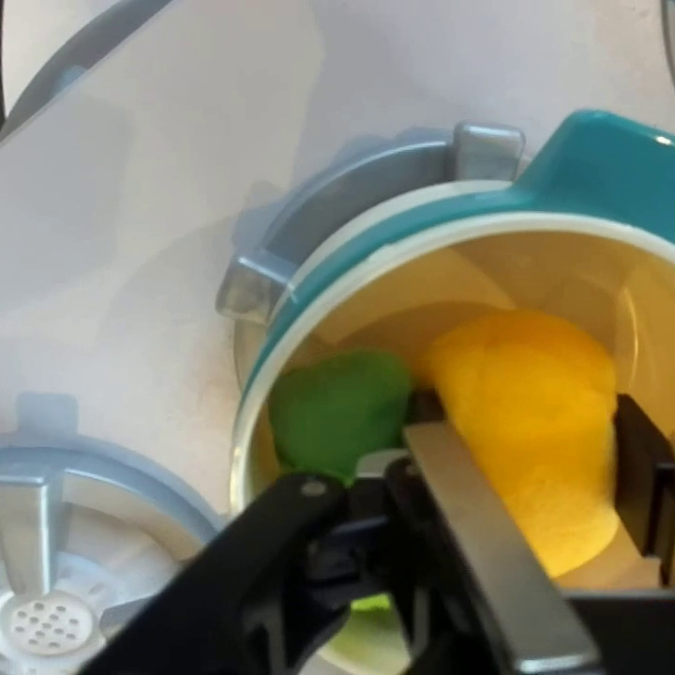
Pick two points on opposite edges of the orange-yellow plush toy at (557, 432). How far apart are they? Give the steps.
Real size ≈ 5.8 cm
Edge pixels: (483, 315), (617, 526)
Apparent size = √((617 − 483)² + (526 − 315)²) = 250 px
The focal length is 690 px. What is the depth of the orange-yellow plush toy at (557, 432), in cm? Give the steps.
Distance from the camera = focal length × real size / apparent size = 690 × 5.8 / 250 = 16.0 cm
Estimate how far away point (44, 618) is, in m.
0.235
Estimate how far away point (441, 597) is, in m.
0.098
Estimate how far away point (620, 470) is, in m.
0.157
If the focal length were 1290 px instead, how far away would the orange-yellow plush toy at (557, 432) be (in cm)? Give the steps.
Distance from the camera = focal length × real size / apparent size = 1290 × 5.8 / 250 = 29.9 cm
